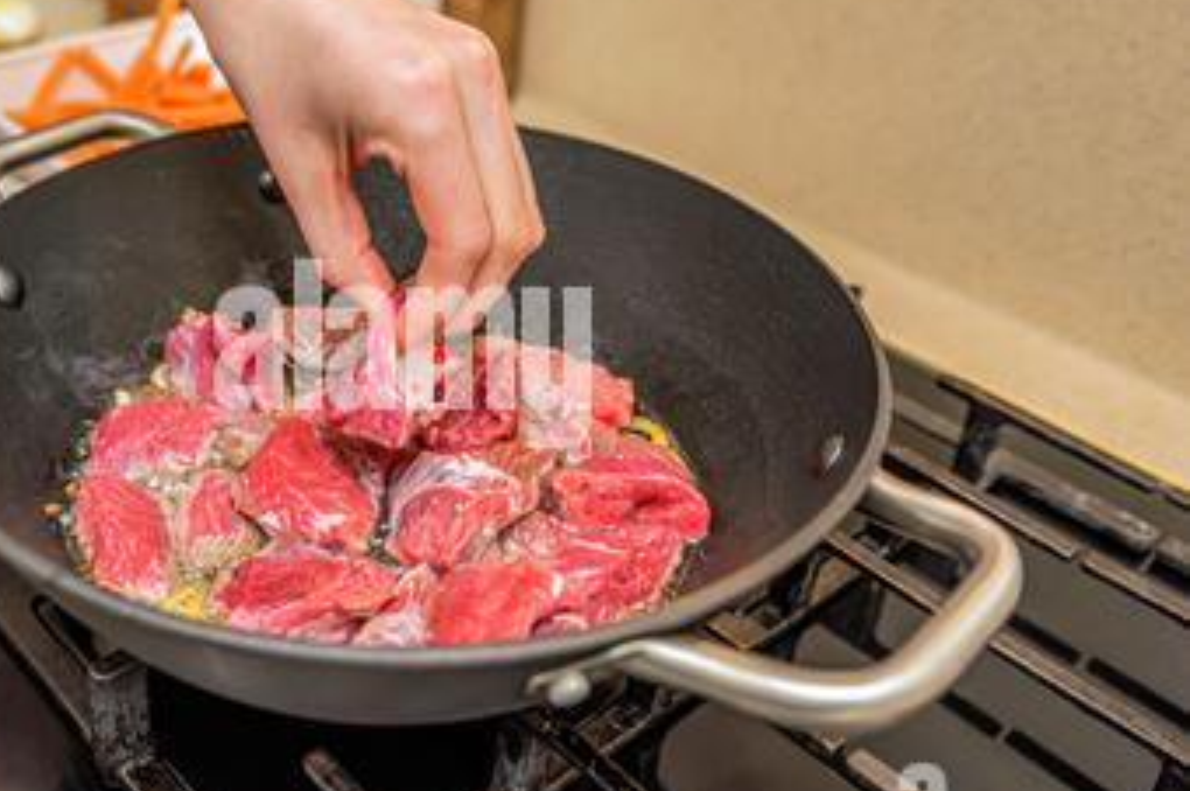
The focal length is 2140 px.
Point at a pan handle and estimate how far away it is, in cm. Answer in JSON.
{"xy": [838, 684], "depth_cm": 53.5}
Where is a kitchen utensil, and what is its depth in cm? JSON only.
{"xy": [656, 323], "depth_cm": 76.7}
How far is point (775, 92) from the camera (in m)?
0.90
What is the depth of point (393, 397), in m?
0.67
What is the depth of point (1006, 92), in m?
0.81
